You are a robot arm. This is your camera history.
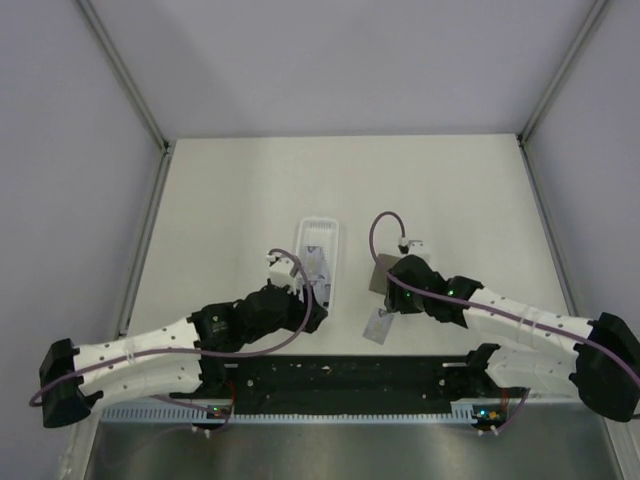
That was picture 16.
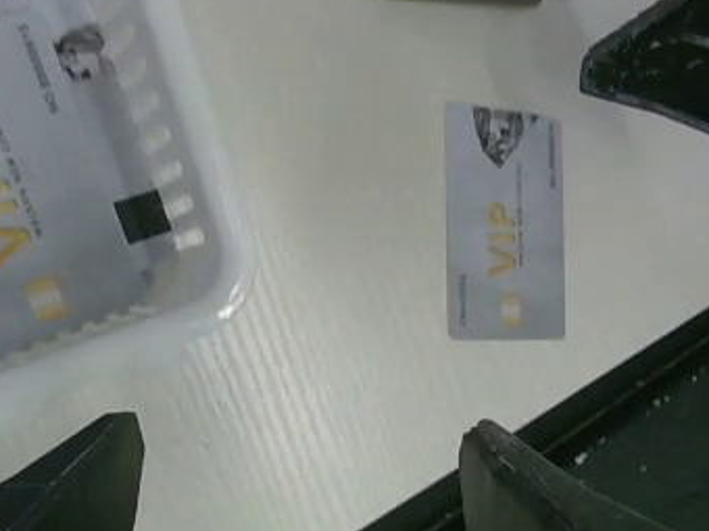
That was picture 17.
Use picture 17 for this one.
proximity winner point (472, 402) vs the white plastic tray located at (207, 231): The white plastic tray located at (207, 231)
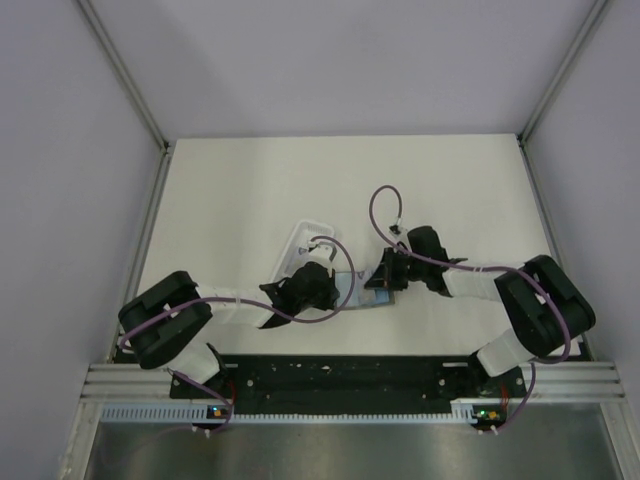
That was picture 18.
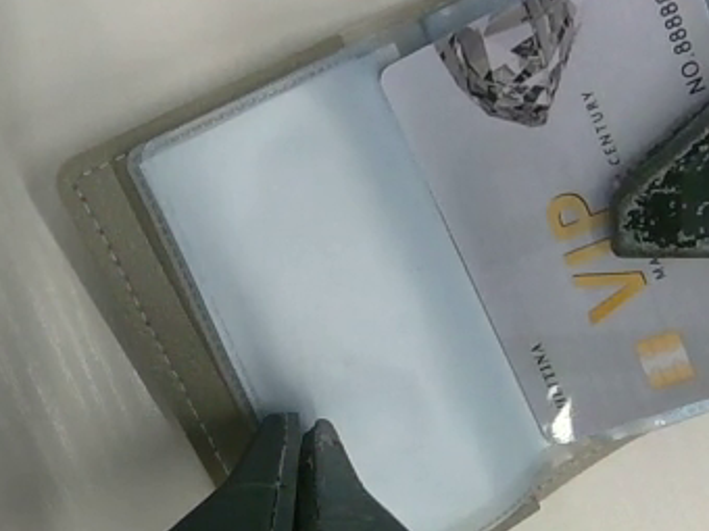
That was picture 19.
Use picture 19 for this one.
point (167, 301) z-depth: 14.3 centimeters
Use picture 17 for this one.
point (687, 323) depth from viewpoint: 35.2 centimeters
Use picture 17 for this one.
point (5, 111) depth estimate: 21.6 centimeters
